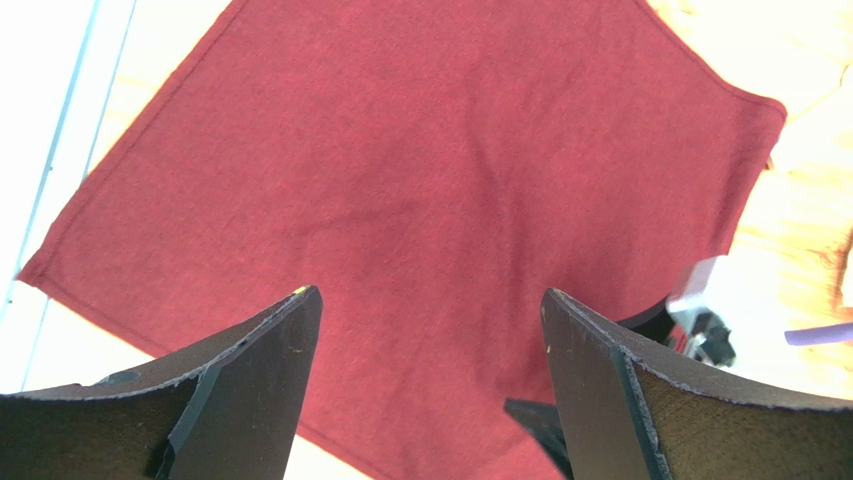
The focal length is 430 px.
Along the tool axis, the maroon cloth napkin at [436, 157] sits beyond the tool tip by 20cm.
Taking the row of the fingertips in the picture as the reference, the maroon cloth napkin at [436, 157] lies above it.
